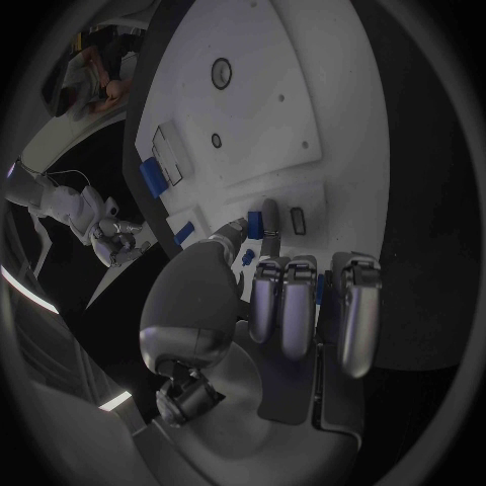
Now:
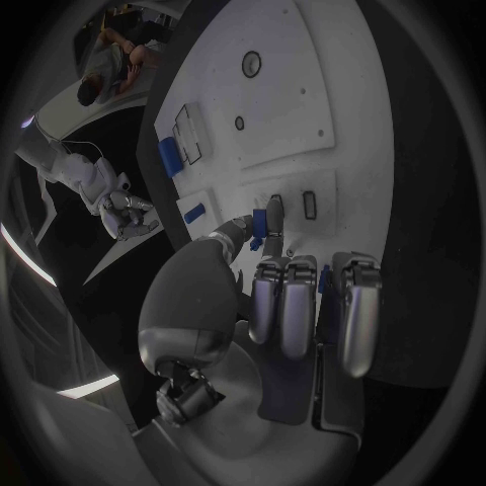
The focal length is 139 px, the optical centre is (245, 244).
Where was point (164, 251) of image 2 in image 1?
[162, 262]
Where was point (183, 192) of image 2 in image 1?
[172, 210]
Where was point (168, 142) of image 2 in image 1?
[150, 163]
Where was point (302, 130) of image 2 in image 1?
[283, 142]
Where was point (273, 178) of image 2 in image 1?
[258, 195]
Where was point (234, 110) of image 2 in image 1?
[209, 127]
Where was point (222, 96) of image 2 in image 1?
[195, 113]
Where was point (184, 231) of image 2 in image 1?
[178, 245]
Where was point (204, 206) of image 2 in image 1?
[192, 224]
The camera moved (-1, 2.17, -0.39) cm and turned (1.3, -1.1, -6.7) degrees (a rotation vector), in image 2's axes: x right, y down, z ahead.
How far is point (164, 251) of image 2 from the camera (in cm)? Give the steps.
Match in image 1: (162, 262)
Lens distortion: too large to triangulate
Depth by eye ≈ 125.3 cm
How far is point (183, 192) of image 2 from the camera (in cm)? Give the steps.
Match in image 1: (172, 210)
Lens distortion: too large to triangulate
Depth by eye ≈ 29.5 cm
